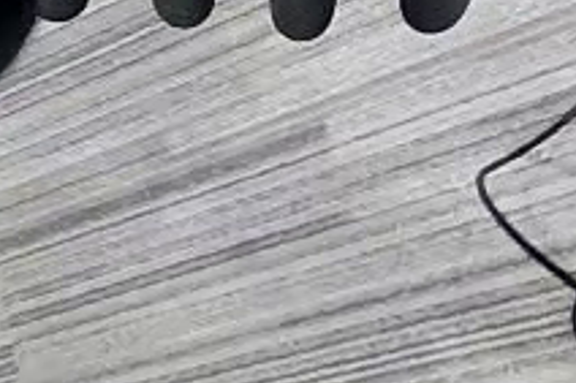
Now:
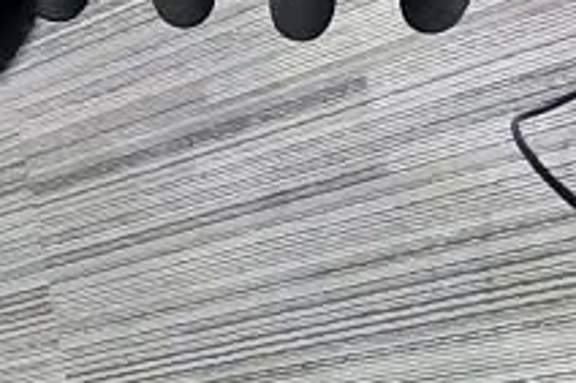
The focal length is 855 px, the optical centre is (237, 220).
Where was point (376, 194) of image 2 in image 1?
[341, 241]
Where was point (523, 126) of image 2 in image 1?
[482, 170]
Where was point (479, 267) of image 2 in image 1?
[446, 312]
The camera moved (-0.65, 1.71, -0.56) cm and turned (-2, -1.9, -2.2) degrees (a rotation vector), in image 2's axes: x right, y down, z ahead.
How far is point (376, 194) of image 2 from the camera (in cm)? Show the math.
Match in image 1: (341, 241)
Lens distortion: small
Corrected for the turn = (341, 241) rotated by (2, 1.9, 2.2) degrees = (370, 216)
Shift in y = 216 - 194 = 22 px
Pixels from centre = 216 - 220 = -4 px
Depth = (focal length * move down - pixels from centre * move ahead) / shift = (855 * 1.71 - (-4) * (-0.56)) / 22 = (1462.05 - 2.24) / 22 = 1459.81 / 22 = 66.4 cm
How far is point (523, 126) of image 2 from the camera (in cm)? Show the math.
Match in image 1: (482, 170)
Lens distortion: small
Corrected for the turn = (482, 170) rotated by (2, 1.9, 2.2) degrees = (516, 149)
Shift in y = 149 - 126 = 23 px
Pixels from centre = 149 - 220 = -71 px
Depth = (focal length * move down - pixels from centre * move ahead) / shift = (855 * 1.71 - (-71) * (-0.56)) / 23 = (1462.05 - 39.76) / 23 = 1422.29 / 23 = 61.8 cm
